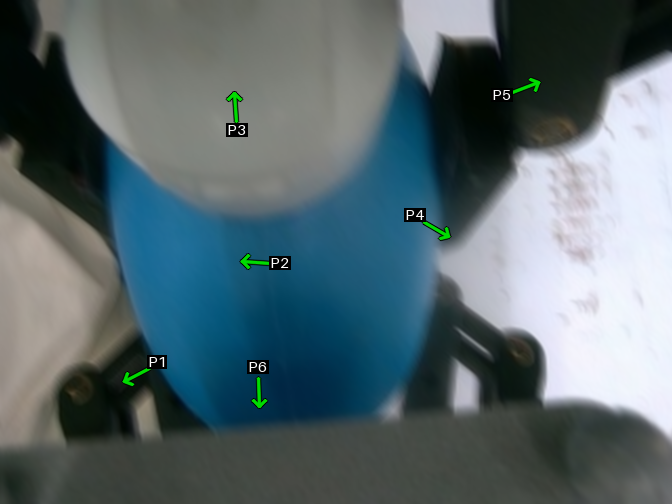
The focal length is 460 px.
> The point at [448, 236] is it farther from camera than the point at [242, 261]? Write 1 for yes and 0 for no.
1
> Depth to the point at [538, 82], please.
Approximately 6.0 centimeters.
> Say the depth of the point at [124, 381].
Approximately 10.0 centimeters.
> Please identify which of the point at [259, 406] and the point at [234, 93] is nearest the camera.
The point at [234, 93].
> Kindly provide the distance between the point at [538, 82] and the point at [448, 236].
Approximately 3.9 centimeters.
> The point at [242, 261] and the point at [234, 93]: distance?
Approximately 2.5 centimeters.
